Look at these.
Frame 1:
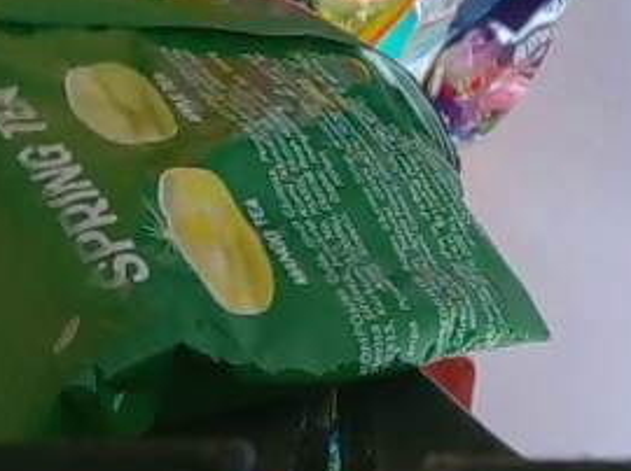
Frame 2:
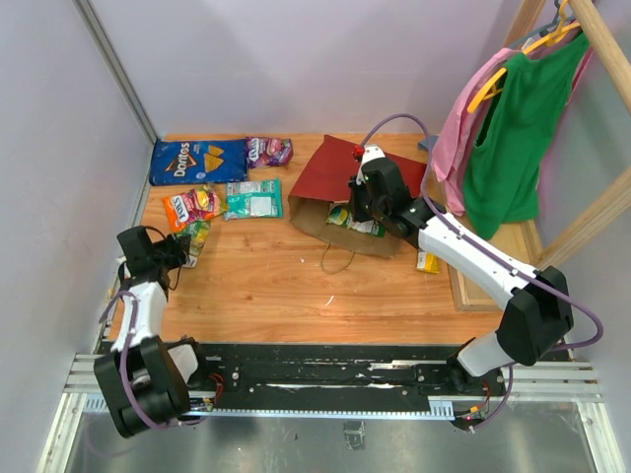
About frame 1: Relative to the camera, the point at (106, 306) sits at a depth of 85 millimetres.
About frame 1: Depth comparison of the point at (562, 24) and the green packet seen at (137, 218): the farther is the point at (562, 24).
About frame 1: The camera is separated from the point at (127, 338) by 84 millimetres.
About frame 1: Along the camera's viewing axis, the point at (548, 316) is 716 millimetres out.
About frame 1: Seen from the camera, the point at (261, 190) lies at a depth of 108 millimetres.
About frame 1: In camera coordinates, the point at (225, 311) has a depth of 92 millimetres.
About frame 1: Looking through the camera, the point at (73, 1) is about 118 millimetres away.
